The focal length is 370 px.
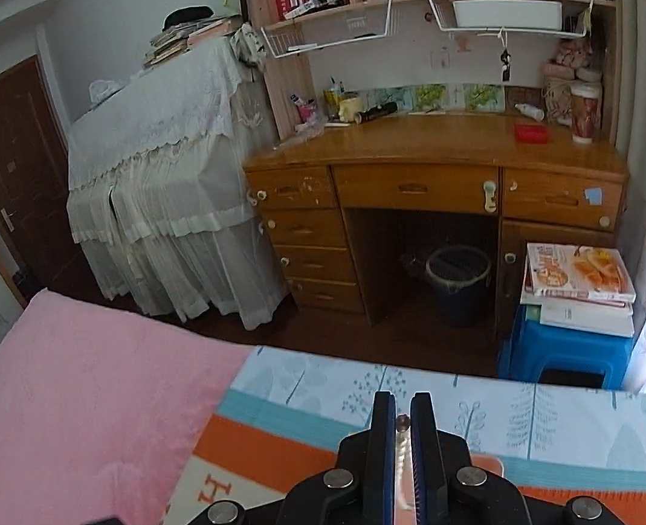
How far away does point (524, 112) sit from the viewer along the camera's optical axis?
1.117 meters

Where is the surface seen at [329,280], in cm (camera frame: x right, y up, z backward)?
(2.3, -6.7, -143.2)

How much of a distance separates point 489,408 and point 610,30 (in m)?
1.155

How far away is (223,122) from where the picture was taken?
1286 mm

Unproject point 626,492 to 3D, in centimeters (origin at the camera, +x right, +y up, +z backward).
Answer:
(33.4, -25.4, -25.1)

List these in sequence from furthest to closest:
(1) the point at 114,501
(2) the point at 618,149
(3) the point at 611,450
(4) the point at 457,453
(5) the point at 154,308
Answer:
1. (5) the point at 154,308
2. (2) the point at 618,149
3. (1) the point at 114,501
4. (3) the point at 611,450
5. (4) the point at 457,453

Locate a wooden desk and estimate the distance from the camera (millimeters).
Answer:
[437, 185], 987 millimeters

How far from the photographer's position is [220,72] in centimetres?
122.7

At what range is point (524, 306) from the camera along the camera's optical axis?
2.530 ft

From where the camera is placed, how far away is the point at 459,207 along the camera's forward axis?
3.262ft

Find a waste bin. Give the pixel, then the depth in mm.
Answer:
(458, 281), 1234 mm

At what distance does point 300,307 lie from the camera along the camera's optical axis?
1.616m

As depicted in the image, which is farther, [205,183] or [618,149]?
[205,183]

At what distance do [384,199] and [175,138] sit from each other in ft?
2.914

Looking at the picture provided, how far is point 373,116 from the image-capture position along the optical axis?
1.366m

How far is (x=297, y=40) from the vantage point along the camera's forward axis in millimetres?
1316

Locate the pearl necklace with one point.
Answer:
(402, 454)

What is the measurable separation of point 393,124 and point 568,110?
62.2 centimetres

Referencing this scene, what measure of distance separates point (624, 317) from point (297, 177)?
1021mm

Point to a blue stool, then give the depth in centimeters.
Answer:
[564, 354], 67.6 centimeters

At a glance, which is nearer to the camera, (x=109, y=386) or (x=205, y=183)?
(x=109, y=386)
